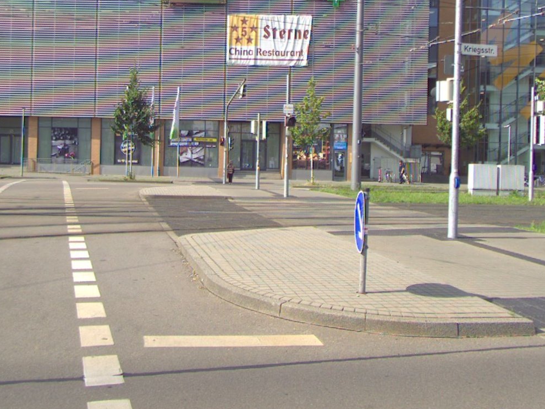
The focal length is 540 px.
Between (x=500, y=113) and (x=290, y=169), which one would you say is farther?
(x=500, y=113)

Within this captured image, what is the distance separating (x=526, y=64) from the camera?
49.2m

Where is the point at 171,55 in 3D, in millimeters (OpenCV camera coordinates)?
(-8342, -11816, 43628)

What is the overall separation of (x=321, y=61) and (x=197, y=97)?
10708 mm

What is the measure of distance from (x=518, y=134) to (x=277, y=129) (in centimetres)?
2162

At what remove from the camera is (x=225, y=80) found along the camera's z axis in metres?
43.8

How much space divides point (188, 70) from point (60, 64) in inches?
424

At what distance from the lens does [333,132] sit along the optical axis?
45.8 metres

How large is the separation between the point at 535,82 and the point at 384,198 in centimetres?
1294

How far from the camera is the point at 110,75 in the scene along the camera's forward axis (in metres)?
42.8

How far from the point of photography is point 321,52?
4488cm

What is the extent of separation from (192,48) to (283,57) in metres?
7.54

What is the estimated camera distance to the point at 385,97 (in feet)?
149

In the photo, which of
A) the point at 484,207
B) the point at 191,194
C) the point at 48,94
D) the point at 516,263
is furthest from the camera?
the point at 48,94

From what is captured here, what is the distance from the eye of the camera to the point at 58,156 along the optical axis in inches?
1711

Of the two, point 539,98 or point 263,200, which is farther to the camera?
point 539,98

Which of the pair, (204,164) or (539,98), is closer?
(539,98)

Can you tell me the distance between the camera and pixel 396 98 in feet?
150

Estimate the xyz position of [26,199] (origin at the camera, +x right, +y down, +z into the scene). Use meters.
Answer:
(-6.92, -0.10, 14.53)

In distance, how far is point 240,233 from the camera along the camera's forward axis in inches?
345

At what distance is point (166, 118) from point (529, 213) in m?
33.2

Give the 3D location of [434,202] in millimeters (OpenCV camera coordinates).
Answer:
(5338, -88, 19015)

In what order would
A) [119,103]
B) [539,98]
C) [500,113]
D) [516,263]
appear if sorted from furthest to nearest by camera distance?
[500,113] → [119,103] → [539,98] → [516,263]
